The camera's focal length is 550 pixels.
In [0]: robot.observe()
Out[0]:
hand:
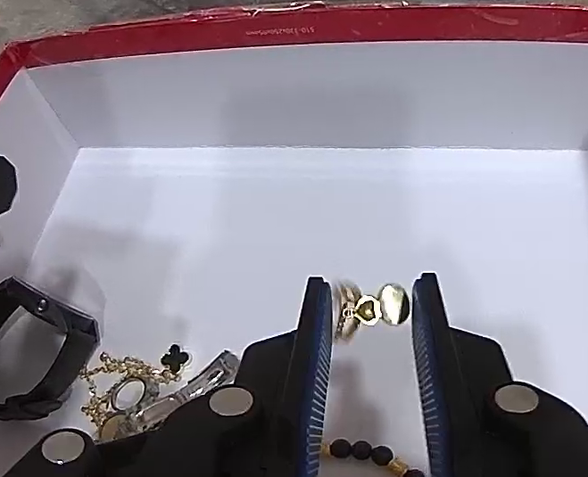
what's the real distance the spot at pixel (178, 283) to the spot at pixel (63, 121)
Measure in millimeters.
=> approx. 130 millimetres
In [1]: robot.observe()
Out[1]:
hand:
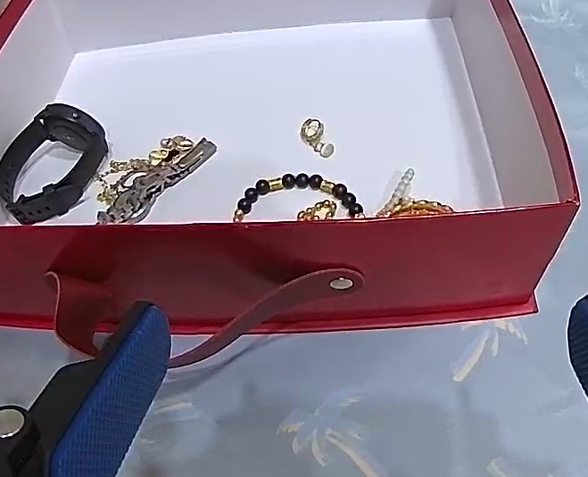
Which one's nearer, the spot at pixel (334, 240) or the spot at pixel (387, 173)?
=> the spot at pixel (334, 240)
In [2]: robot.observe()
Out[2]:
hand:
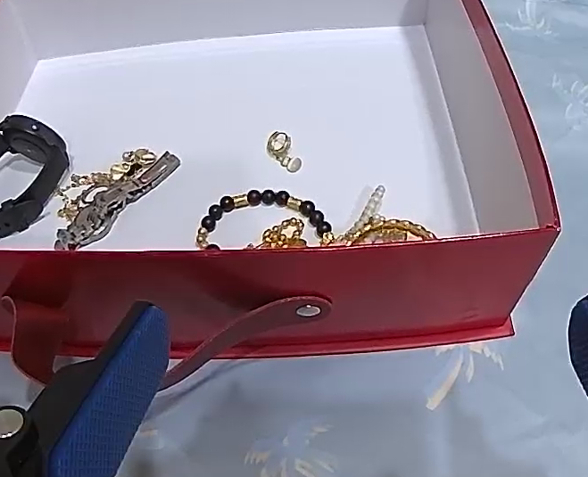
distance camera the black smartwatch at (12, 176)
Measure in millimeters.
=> approx. 338 millimetres
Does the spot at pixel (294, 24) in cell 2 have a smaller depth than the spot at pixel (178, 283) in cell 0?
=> no
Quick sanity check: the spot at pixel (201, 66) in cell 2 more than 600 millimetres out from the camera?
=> no
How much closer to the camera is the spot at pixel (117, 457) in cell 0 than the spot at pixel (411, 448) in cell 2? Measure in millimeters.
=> 154 millimetres
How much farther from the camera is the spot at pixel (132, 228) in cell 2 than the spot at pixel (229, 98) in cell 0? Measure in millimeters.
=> 44 millimetres
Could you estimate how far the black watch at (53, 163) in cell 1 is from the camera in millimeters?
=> approx. 359 millimetres
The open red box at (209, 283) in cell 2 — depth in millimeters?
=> approx. 209 millimetres
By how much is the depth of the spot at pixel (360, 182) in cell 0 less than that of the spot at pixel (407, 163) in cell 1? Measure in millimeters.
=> 52 millimetres
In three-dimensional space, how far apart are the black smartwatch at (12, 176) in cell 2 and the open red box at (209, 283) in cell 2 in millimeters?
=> approx. 211 millimetres
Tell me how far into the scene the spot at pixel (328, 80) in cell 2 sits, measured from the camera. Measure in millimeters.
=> approx. 362 millimetres
